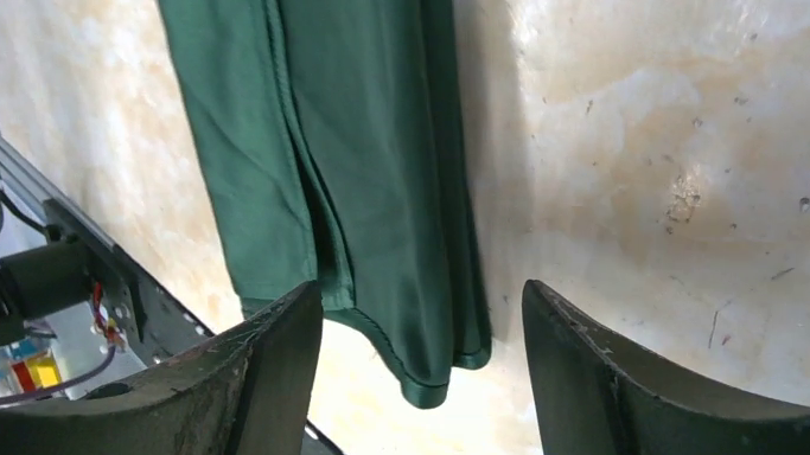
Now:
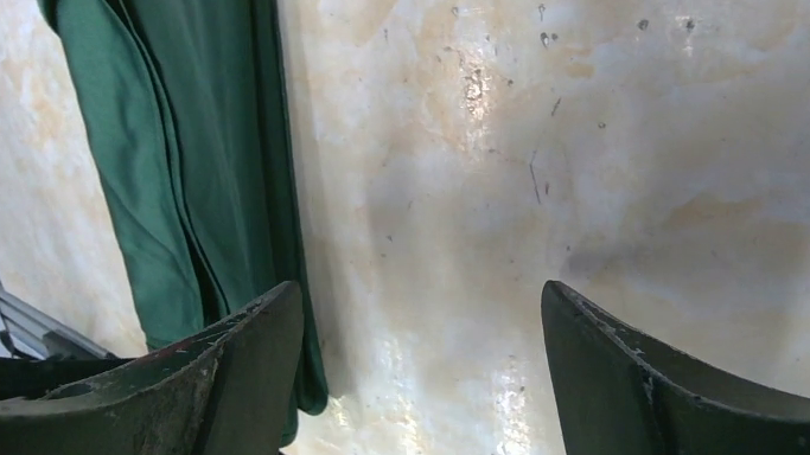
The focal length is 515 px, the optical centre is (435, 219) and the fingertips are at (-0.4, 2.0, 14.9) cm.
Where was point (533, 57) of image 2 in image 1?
[777, 215]
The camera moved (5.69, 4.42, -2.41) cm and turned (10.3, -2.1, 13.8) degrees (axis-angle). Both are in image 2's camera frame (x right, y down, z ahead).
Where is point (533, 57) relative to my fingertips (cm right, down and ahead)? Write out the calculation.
In image 1: (777, 215)
Lens distortion: small
With the camera's turn undone = (777, 215) rotated by (-10.3, 2.1, -13.8) degrees = (805, 222)
Shift in x = 805 - 533 = 272 px
Pixels from centre = 805 - 435 = 370 px
Depth = (focal length · move right - pixels from centre · move ahead) / shift = (515 · 5.69 - 370 · (-2.41)) / 272 = (2930.35 - (-891.7)) / 272 = 3822.05 / 272 = 14.1 cm
Right of the camera = (x - centre x) · depth / focal length = (533 - 435) · 14.1 / 515 = 2.7 cm
Down from the camera = (y - centre y) · depth / focal length = (57 - 219) · 14.1 / 515 = -4.4 cm
From the fingertips = (right, down, depth) - fingertips = (2.7, -4.4, 14.1) - (-0.4, 2.0, 14.9) = (3.1, -6.4, -0.8) cm
Would the fingertips close on that exact spot? no
